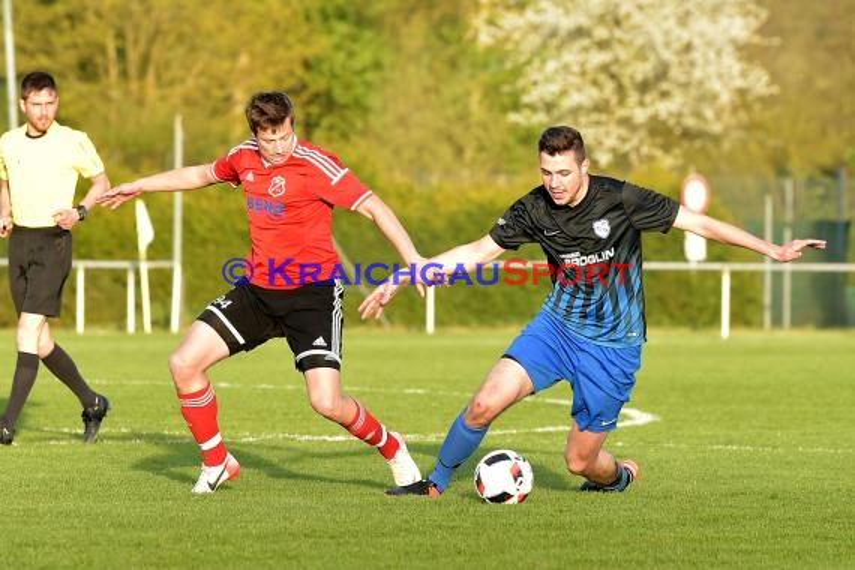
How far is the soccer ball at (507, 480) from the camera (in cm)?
1923.4
